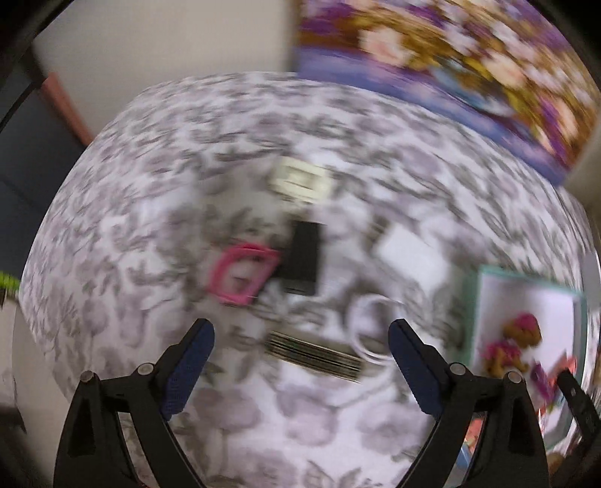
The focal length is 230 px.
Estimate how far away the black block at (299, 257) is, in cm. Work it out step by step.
Real span ≈ 2.4 cm
Edges: (285, 256), (319, 259)
Apparent span = sqrt((319 - 285)^2 + (259 - 256)^2) = 34 px
Distance = focal length * real span / apparent span = 230 * 2.4 / 34 = 16.2 cm
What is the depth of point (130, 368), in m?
0.176
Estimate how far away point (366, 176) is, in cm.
23.6
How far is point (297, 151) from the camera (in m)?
0.256
